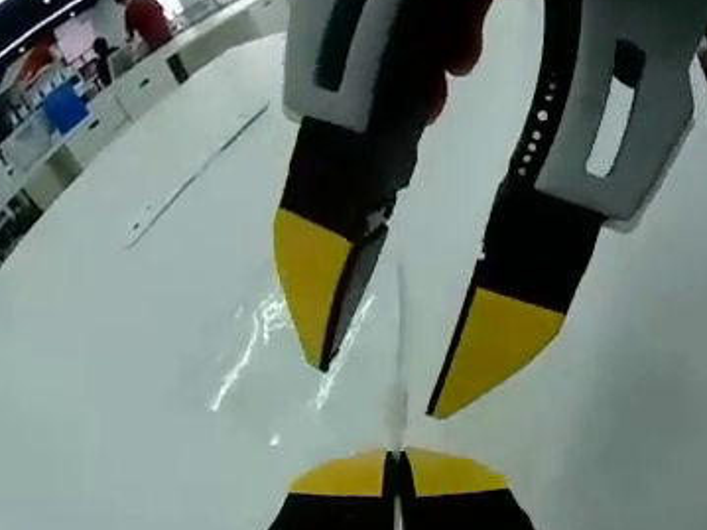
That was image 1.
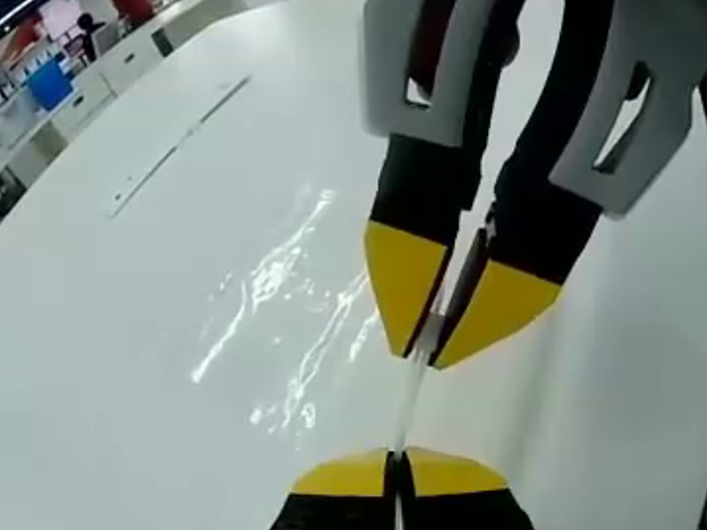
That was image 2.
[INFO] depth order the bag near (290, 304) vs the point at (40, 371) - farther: The point at (40, 371).
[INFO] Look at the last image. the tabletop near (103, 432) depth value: 25.9 cm.
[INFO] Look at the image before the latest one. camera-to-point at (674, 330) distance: 17.7 cm.
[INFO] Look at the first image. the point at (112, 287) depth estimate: 42.8 cm.
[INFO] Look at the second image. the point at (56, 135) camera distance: 189.5 cm.
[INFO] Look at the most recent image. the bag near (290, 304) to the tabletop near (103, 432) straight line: 18.3 cm.
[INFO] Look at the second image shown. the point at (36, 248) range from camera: 53.4 cm.
